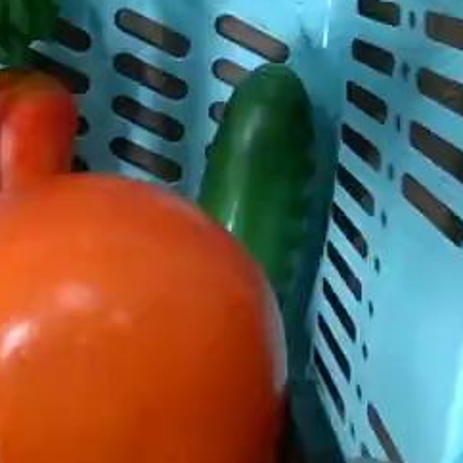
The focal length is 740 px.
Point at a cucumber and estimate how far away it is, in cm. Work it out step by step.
Pixel: (259, 169)
Endpoints: (205, 171), (308, 194)
Apparent span = sqrt((308 - 205)**2 + (194 - 171)**2) = 106 px
True span ~ 4.1 cm
Distance from the camera = focal length * true span / apparent span = 740 * 4.1 / 106 = 28.6 cm
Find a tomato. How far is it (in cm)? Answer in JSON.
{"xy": [113, 374], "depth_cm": 12.0}
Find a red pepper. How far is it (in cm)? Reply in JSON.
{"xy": [20, 111], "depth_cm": 27.5}
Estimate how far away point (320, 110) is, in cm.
30.2
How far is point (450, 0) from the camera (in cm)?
20.1
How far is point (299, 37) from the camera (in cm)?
30.5
